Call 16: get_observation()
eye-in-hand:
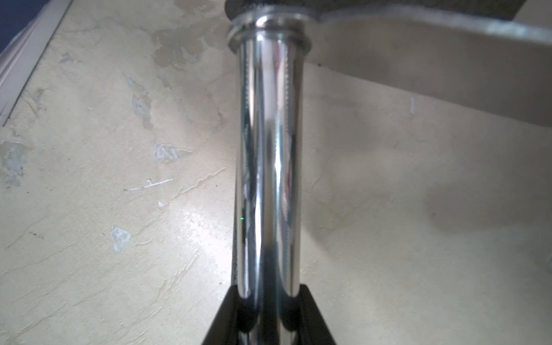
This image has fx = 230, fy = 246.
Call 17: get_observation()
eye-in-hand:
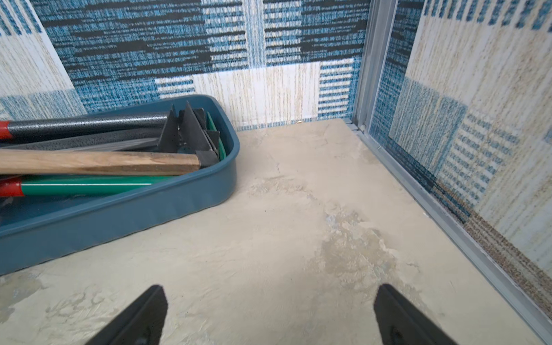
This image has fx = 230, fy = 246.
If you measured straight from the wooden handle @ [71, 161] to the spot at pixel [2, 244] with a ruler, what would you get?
Roughly 3.6 inches.
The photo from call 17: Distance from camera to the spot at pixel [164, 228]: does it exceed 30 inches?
No
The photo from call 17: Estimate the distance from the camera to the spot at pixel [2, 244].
Estimated at 8.3 inches.
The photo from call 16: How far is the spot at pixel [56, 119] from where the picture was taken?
Maybe 6.9 inches.
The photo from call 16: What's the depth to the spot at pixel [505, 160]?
Depth: 5.3 inches.
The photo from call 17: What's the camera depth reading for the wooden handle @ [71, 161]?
That's 9.2 inches.
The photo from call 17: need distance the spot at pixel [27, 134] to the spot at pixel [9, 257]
About 7.9 inches apart.
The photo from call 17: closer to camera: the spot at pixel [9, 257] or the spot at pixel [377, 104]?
The spot at pixel [9, 257] is closer to the camera.
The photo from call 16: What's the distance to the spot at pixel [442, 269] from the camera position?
Roughly 5.5 inches from the viewpoint.
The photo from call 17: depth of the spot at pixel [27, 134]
Looks like 13.1 inches.
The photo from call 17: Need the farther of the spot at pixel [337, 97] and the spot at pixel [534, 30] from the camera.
The spot at pixel [337, 97], by depth.
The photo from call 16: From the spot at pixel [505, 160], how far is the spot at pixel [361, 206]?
About 3.2 inches apart.
